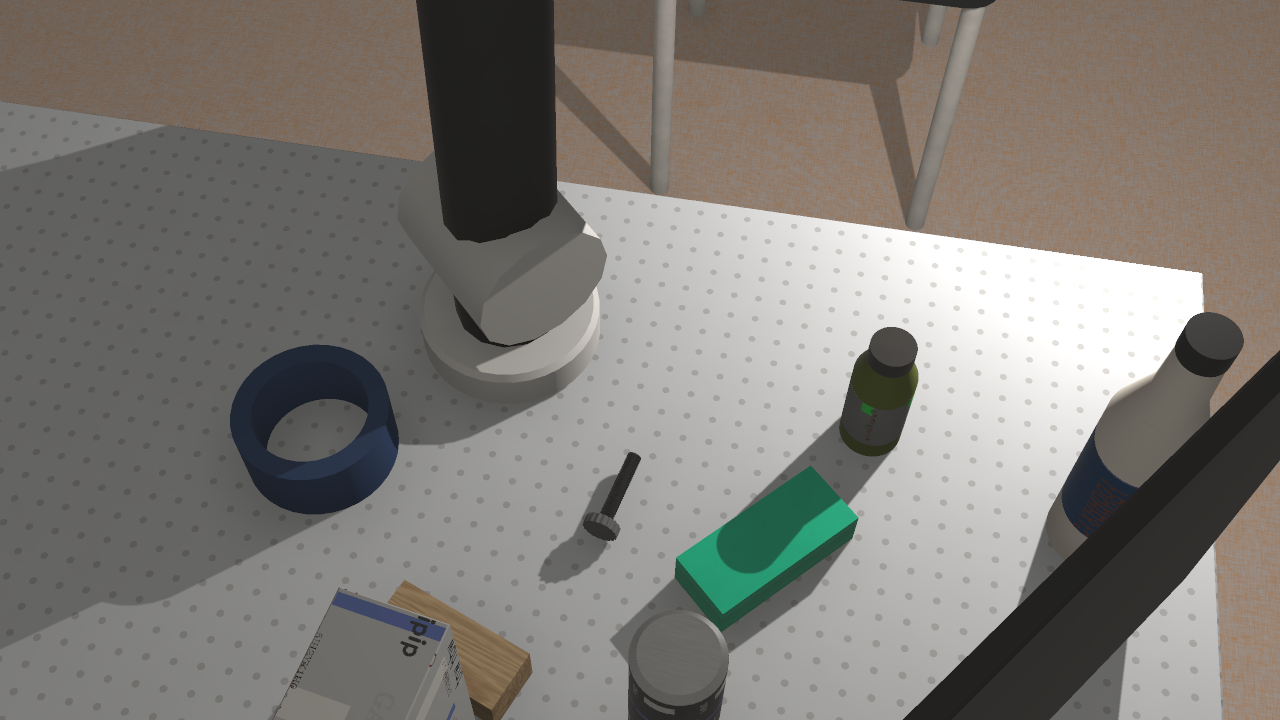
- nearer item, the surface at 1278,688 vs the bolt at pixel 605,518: The bolt at pixel 605,518
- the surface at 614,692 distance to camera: 34.3 inches
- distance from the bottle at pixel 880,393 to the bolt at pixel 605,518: 7.6 inches
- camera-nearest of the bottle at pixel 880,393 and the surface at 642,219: The bottle at pixel 880,393
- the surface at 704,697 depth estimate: 29.0 inches
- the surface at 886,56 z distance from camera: 89.3 inches
